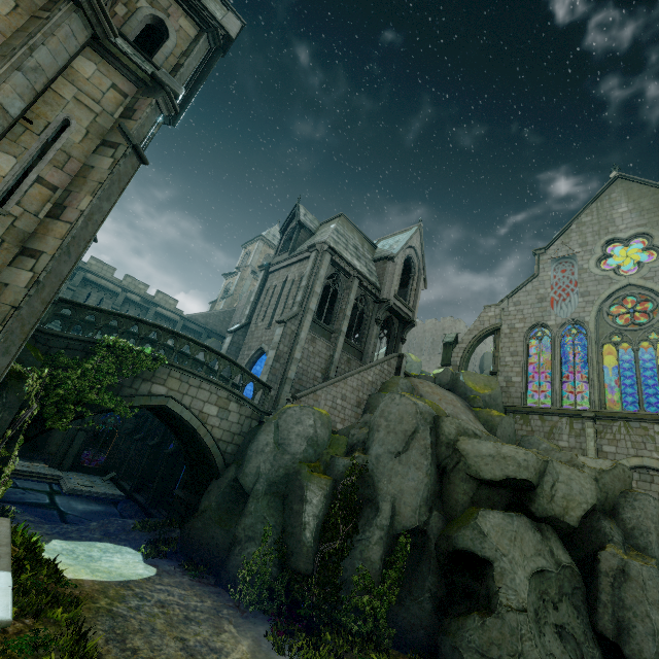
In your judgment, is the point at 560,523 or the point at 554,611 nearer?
the point at 554,611

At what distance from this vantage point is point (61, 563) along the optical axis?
30.4ft

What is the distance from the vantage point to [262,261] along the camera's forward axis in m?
47.4

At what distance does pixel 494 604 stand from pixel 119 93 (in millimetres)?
17513

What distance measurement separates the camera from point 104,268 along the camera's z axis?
2988 cm

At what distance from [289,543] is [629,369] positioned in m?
53.2

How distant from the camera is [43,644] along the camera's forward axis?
19.5ft

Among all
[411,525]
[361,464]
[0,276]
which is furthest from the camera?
[361,464]

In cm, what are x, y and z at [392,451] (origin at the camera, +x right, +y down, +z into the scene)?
(247, 476, 1285)

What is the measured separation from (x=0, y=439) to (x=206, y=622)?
7.23 metres

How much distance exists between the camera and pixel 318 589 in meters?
10.8

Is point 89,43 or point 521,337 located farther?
point 521,337

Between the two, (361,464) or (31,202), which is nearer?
(31,202)

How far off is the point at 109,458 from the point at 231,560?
62.4ft

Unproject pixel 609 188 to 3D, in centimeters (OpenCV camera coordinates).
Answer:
(2307, -1160, 2719)

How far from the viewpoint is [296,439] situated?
1340 centimetres

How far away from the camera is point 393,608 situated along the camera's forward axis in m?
10.4

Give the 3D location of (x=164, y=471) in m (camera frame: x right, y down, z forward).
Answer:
(-9.34, 8.00, 18.62)

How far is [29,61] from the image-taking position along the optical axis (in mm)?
7426

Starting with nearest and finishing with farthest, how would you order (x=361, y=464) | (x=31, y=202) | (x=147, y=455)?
(x=31, y=202) < (x=361, y=464) < (x=147, y=455)

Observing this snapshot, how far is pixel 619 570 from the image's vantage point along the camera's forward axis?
980 centimetres

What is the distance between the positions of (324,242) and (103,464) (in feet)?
76.9

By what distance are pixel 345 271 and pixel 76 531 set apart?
67.1 ft
